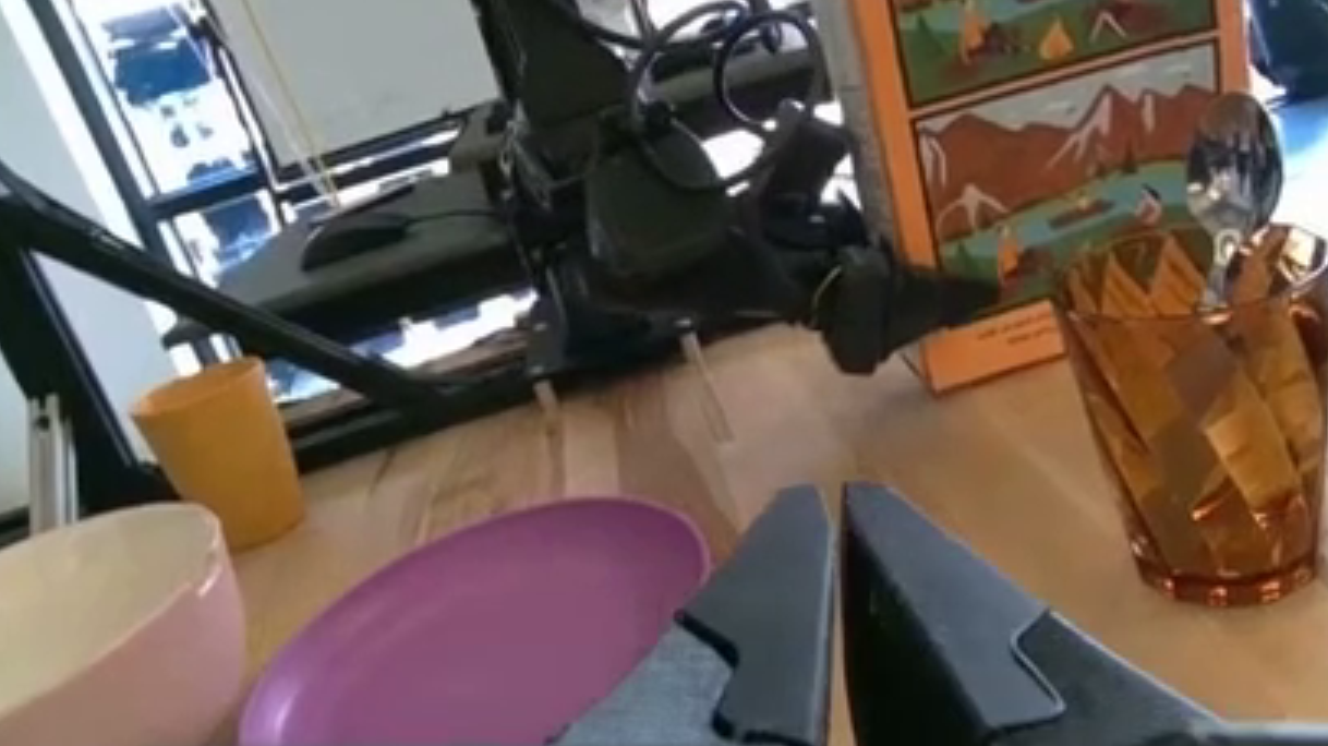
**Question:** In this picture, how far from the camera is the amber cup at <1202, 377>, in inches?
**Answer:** approximately 12.8 inches

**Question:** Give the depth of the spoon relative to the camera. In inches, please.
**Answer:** approximately 14.1 inches

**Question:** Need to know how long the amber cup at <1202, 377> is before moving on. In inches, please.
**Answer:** approximately 5.1 inches

